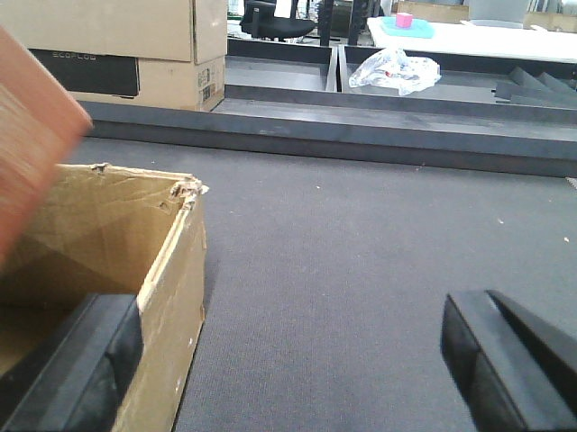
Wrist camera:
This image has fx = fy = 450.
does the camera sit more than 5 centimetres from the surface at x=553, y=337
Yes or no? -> yes
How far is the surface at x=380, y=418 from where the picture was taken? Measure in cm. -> 43.9 centimetres
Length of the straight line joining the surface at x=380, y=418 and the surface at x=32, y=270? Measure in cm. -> 40.4 centimetres
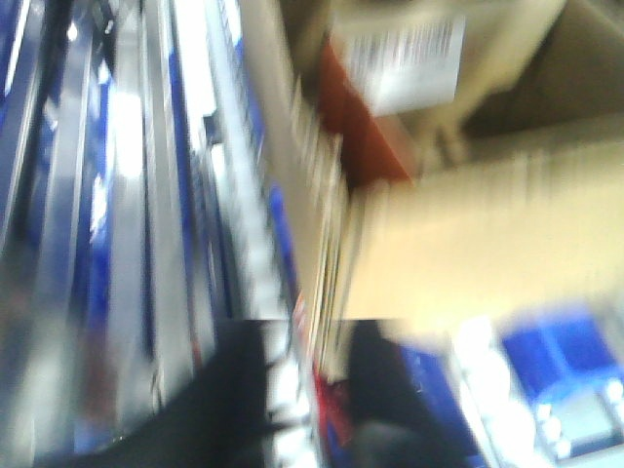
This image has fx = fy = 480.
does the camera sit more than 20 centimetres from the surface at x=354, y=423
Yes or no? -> no
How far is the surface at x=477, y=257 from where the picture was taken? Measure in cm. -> 24.0 centimetres
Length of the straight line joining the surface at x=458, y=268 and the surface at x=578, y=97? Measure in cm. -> 22.6 centimetres
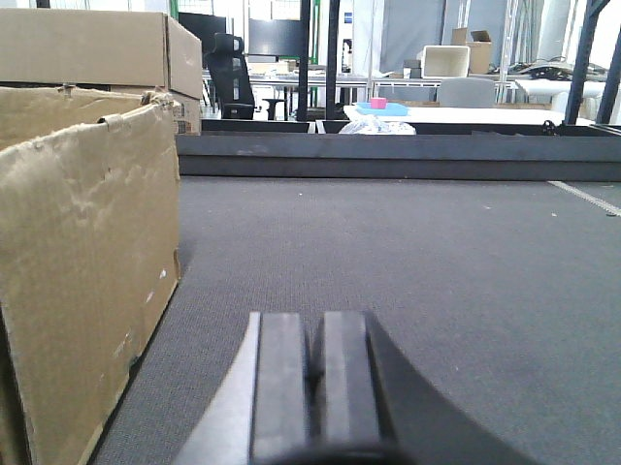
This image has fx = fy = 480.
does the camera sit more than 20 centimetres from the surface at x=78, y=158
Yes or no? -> yes
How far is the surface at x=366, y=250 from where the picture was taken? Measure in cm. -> 61.8 centimetres
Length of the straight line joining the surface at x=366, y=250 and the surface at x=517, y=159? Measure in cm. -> 56.9 centimetres
